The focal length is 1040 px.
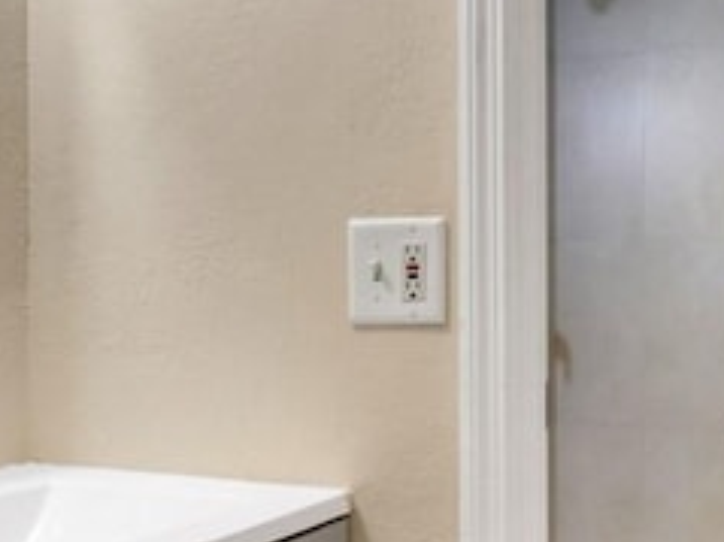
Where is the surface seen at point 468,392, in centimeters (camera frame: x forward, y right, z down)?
(114, 12, 13)

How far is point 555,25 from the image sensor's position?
334 centimetres

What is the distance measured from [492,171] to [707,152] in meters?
2.16

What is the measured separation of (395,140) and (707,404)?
219cm

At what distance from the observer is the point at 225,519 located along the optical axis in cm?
105

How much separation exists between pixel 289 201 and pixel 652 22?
7.45ft

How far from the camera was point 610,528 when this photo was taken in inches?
126

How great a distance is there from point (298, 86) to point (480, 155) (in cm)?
25

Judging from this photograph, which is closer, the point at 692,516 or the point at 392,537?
the point at 392,537

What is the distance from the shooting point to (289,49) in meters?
1.28

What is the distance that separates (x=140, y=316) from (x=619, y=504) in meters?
2.25

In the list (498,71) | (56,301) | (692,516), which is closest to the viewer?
(498,71)

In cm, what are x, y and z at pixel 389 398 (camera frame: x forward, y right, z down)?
(119, 3, 15)

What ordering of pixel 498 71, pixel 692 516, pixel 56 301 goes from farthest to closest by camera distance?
pixel 692 516
pixel 56 301
pixel 498 71

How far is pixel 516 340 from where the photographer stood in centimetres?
115

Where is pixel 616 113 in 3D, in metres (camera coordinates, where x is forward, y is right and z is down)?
(3.23, 0.81, -0.50)

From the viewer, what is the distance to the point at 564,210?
3.31 meters

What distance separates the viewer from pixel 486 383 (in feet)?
3.72

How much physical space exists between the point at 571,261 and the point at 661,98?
58cm

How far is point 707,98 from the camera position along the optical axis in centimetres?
309

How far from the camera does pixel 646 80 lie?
3188 mm

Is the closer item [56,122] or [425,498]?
[425,498]
